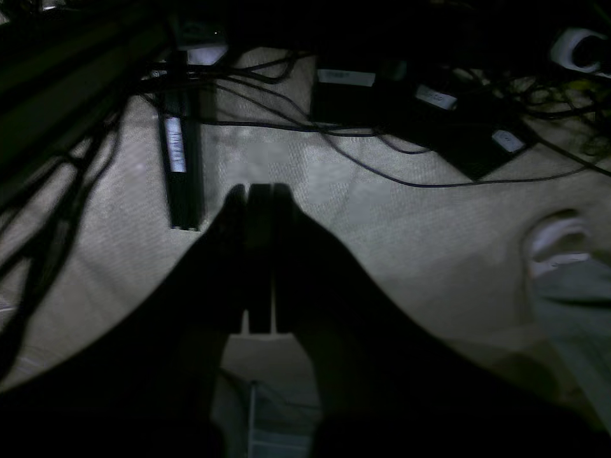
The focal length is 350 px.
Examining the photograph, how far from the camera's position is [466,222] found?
1.526ft

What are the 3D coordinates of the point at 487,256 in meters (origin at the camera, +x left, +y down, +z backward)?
(-0.252, 0.039, -0.500)

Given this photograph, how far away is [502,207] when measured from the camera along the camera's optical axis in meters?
0.451

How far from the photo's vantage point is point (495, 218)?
462mm

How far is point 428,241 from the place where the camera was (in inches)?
19.01

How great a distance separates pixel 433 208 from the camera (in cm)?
45.1

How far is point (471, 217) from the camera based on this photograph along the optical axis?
460 millimetres

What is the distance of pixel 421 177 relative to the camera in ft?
1.396

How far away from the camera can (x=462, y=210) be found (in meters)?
0.454

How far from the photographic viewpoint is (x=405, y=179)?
428mm
